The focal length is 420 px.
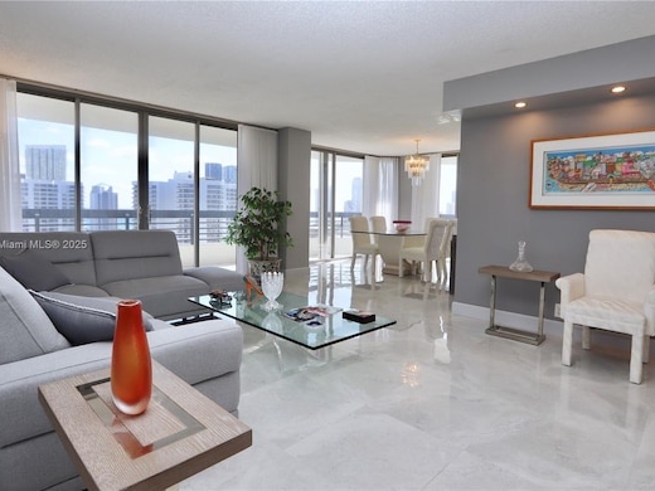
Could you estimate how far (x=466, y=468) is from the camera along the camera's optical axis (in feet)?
5.90

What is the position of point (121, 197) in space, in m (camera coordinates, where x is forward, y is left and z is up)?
(5.40, 2.62, 0.62)

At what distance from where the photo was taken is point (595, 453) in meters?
1.93

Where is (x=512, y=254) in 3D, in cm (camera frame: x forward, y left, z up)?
(412, -180, -9)

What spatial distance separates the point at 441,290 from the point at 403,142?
331cm

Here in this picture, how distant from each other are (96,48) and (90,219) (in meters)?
2.35

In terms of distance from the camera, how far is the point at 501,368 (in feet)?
9.73

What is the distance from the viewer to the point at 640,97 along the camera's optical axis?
334 cm

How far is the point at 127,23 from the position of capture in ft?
9.81

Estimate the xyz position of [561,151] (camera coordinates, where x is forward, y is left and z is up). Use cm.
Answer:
(373, -206, 83)

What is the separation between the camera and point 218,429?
1.02m

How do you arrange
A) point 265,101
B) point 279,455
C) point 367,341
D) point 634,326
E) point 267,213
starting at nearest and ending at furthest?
point 279,455, point 634,326, point 367,341, point 265,101, point 267,213

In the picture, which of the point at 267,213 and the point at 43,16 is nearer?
the point at 43,16

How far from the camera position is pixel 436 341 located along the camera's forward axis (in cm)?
353

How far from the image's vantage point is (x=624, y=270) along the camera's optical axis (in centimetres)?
320

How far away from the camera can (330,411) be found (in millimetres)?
2293

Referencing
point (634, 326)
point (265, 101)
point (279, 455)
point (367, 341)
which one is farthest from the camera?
point (265, 101)

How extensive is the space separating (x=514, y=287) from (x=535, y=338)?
0.61 meters

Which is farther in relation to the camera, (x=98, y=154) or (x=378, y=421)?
(x=98, y=154)

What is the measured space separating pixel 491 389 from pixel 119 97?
5.04 m

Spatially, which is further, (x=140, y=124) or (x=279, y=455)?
(x=140, y=124)

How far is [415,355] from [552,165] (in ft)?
7.04

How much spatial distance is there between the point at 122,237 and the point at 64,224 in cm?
158
